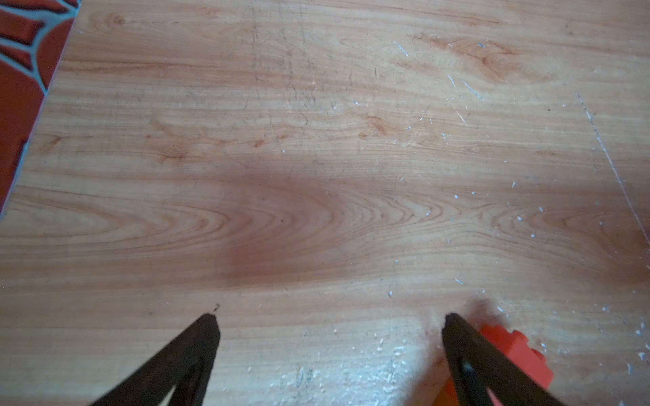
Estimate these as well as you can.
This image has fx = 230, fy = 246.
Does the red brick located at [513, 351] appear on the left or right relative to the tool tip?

right

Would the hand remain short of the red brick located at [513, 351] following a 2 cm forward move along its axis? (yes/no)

yes

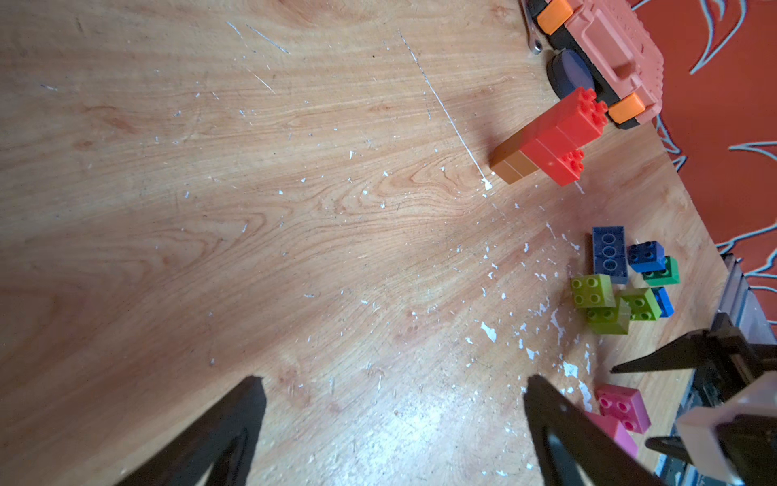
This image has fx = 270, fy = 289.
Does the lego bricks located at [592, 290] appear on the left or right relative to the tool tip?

right

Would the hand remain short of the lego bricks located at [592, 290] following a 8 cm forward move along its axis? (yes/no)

yes

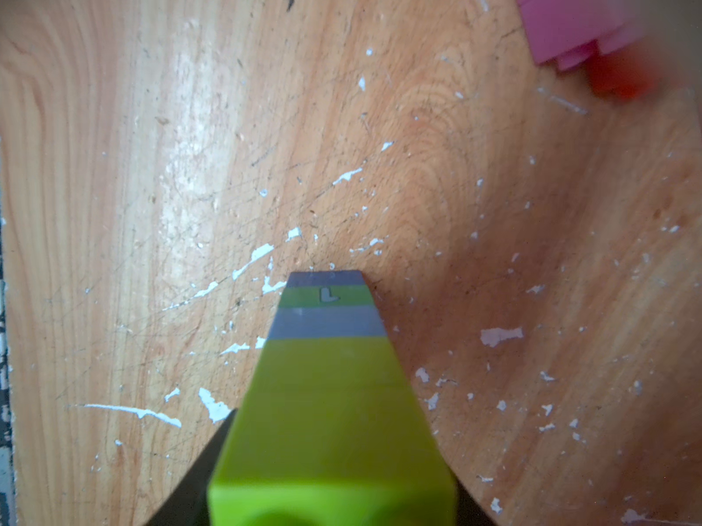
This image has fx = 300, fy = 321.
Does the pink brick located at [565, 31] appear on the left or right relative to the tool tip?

right

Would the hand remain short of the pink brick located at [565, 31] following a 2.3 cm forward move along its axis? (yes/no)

yes

